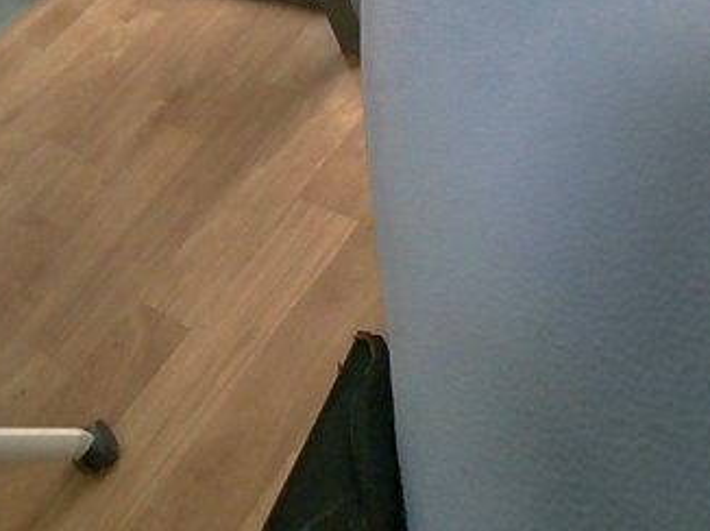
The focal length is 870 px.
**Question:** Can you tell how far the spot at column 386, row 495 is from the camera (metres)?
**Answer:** The spot at column 386, row 495 sits about 0.08 m away.

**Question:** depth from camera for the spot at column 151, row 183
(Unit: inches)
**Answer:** Depth: 46 in.

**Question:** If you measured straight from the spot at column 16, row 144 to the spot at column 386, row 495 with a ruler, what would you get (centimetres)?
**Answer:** Close to 137 cm.

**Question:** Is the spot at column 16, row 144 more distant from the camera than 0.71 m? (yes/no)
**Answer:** yes

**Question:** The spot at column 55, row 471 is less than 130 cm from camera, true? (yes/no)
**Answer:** yes

